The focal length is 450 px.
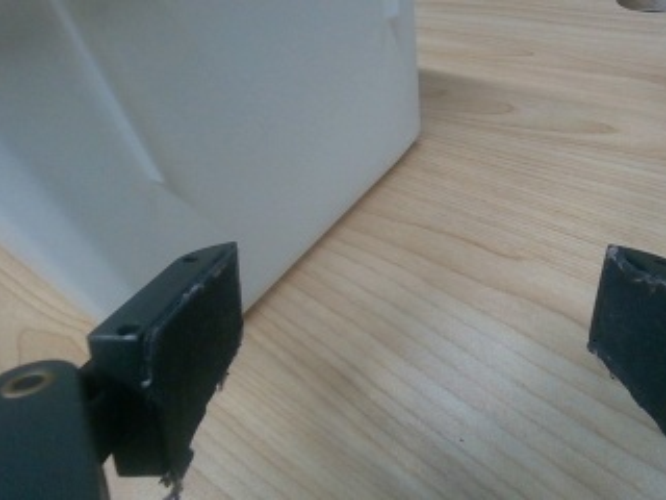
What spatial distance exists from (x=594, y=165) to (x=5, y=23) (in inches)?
7.76

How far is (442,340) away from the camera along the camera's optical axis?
0.143 meters

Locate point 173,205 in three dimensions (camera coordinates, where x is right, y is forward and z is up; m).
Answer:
(-0.042, 0.123, 0.012)

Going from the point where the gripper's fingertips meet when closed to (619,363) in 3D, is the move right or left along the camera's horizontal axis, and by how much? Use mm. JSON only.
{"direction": "right", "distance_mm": 37}

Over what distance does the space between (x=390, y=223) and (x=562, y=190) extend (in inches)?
2.85

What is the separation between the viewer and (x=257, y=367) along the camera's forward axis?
15.2 cm

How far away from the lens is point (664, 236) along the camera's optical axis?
0.497 ft

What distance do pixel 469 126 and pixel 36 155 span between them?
0.613 ft

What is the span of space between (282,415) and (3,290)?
150 mm

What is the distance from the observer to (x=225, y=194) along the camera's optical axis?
135 millimetres

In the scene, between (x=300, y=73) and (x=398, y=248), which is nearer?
(x=300, y=73)

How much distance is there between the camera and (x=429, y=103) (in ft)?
0.812

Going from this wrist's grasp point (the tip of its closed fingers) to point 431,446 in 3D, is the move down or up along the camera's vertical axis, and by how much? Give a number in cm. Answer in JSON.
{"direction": "down", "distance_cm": 4.7}

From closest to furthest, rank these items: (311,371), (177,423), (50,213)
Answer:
(177,423) < (50,213) < (311,371)

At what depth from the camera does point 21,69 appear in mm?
87

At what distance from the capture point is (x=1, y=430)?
0.181 ft

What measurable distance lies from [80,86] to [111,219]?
0.031 metres

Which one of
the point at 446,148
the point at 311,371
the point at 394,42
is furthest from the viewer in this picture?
the point at 446,148

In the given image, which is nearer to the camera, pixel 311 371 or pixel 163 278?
pixel 163 278

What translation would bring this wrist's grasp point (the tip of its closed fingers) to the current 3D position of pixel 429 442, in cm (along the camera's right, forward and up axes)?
(0.8, 1.1, -4.7)

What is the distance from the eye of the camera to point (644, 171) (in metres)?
0.176

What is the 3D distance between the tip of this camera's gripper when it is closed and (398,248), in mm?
65

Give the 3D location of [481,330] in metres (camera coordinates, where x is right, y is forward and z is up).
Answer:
(0.048, 0.143, -0.026)

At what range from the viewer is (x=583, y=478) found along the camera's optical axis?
0.107m

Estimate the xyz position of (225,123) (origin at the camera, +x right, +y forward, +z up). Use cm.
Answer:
(-2.9, 12.6, 3.4)

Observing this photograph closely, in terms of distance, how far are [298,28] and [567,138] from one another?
0.138m

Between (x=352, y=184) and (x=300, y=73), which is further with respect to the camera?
(x=352, y=184)
